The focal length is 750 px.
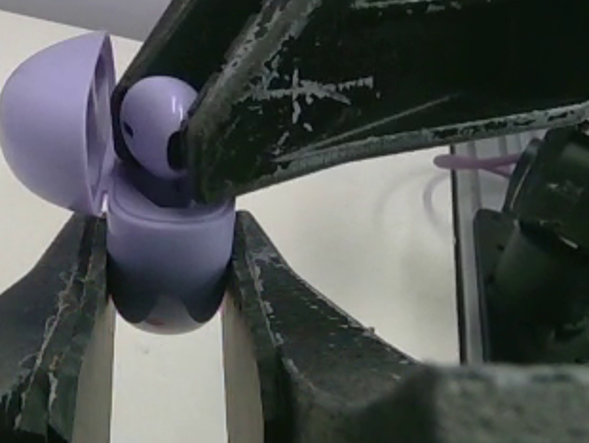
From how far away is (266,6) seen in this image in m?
0.107

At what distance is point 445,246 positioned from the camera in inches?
23.22

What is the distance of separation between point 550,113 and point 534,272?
15.36 inches

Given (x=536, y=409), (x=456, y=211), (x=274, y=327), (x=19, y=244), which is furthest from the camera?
(x=456, y=211)

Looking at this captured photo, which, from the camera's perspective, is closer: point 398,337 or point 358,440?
point 358,440

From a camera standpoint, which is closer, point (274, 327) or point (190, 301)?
point (274, 327)

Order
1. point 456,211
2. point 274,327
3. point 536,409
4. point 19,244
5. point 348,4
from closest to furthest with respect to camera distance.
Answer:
point 536,409 → point 274,327 → point 348,4 → point 19,244 → point 456,211

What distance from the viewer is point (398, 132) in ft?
0.412

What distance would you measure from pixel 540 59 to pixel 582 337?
0.433 meters

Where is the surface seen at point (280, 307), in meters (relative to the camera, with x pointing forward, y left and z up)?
(0.096, 0.002, -0.011)

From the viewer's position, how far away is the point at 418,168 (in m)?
0.670

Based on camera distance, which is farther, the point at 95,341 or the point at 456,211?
the point at 456,211

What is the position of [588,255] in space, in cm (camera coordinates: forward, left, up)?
(48.2, -17.2, -1.8)

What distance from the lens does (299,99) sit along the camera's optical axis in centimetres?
11.3

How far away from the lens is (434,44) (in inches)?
4.90

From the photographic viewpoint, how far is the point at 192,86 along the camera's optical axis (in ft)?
0.391

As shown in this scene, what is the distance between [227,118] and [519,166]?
0.402 m

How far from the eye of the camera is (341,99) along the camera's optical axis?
0.387 ft

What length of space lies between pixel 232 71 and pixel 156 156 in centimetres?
1.7

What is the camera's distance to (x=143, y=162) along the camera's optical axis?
111 millimetres

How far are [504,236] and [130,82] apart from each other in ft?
1.721

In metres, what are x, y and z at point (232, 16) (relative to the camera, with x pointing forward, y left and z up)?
(0.120, 0.010, 0.034)
